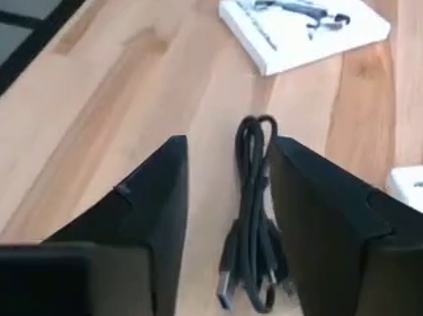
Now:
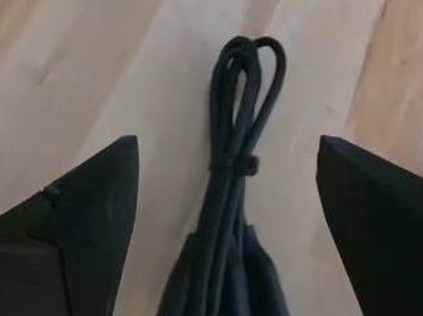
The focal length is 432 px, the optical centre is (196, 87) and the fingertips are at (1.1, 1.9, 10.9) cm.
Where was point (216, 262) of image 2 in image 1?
[250, 233]
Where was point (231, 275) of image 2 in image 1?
[261, 241]
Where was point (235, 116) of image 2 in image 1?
[252, 159]
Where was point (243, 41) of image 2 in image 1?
[251, 118]
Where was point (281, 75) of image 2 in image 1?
[275, 133]
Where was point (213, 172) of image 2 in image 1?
[243, 189]
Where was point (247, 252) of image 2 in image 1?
[270, 231]
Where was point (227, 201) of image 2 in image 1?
[253, 202]
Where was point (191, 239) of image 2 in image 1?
[236, 222]
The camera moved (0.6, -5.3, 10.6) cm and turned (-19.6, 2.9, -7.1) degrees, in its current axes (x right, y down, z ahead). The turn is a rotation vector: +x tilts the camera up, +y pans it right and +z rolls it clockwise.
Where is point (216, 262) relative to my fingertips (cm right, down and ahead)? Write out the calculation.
Same point in image 1: (250, 233)
Lens distortion: small
Corrected for the turn = (250, 233) rotated by (19.6, -2.9, 7.1) degrees = (217, 84)
Parallax in y = 84 − 262 = -178 px
Pixels from centre = 84 − 87 = -3 px
Depth = (focal length × move down − pixels from centre × move ahead) ÷ parallax = (432 × (-5.3) − (-3) × 10.6) ÷ (-178) = (-2289.6 − (-31.8)) ÷ (-178) = -2257.8 ÷ (-178) = 12.7 cm
Right of the camera = (x − centre x) × depth ÷ focal length = (216 − 196) × 12.7 ÷ 432 = 0.6 cm
Down from the camera = (y − centre y) × depth ÷ focal length = (262 − 87) × 12.7 ÷ 432 = 5.1 cm
From the fingertips = (right, down, depth) − fingertips = (0.6, 5.1, 12.7) − (1.1, 1.9, 10.9) = (-0.5, 3.2, 1.8) cm
Would closing now pinch that exact spot? no
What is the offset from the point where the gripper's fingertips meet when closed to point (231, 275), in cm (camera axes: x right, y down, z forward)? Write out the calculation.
Same point in image 1: (261, 241)
Lens distortion: small
Corrected for the turn = (261, 241) rotated by (19.6, -2.9, 7.1) degrees = (226, 92)
Parallax in y = 92 − 275 = -183 px
Pixels from centre = 92 − 87 = 5 px
Depth = (focal length × move down − pixels from centre × move ahead) ÷ parallax = (432 × (-5.3) − 5 × 10.6) ÷ (-183) = (-2289.6 − 53) ÷ (-183) = -2342.6 ÷ (-183) = 12.8 cm
Right of the camera = (x − centre x) × depth ÷ focal length = (231 − 196) × 12.8 ÷ 432 = 1.0 cm
Down from the camera = (y − centre y) × depth ÷ focal length = (275 − 87) × 12.8 ÷ 432 = 5.6 cm
From the fingertips = (right, down, depth) − fingertips = (1.0, 5.6, 12.8) − (1.1, 1.9, 10.9) = (-0.1, 3.7, 1.9) cm
Would closing now pinch that exact spot? no
